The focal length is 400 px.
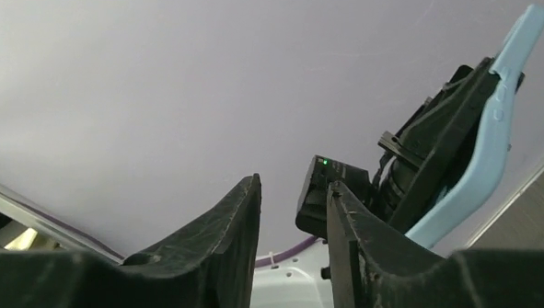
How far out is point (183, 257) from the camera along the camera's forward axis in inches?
2.94

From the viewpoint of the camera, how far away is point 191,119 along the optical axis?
0.714 metres

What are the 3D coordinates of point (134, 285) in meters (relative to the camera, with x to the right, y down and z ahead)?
(-0.014, 0.014, 0.044)

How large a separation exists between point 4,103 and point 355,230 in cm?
81.5

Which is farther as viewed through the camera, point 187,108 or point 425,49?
point 187,108

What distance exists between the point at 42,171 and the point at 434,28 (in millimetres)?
750

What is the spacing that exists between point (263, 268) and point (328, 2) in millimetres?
429

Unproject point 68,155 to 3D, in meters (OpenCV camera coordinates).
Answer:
(-0.374, 0.003, 0.760)

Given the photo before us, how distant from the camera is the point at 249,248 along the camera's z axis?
0.358ft

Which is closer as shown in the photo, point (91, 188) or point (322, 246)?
point (322, 246)

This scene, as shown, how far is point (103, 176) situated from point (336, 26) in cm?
50.7

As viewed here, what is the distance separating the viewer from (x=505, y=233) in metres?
0.612

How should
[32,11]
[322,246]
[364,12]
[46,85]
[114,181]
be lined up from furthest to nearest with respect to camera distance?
[114,181] > [46,85] > [32,11] > [364,12] > [322,246]

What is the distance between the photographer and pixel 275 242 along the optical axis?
79.2 centimetres

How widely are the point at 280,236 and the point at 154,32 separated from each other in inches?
17.23

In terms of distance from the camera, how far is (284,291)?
0.396 metres

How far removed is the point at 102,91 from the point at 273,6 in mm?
332

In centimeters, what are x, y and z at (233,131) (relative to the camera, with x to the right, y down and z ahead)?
(-6.7, -4.1, 71.7)

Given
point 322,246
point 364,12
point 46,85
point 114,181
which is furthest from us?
point 114,181

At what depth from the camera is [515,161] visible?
0.691 meters

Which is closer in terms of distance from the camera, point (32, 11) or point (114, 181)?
point (32, 11)

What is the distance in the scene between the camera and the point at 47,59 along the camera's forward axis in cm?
69.6

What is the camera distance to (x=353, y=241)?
0.281ft
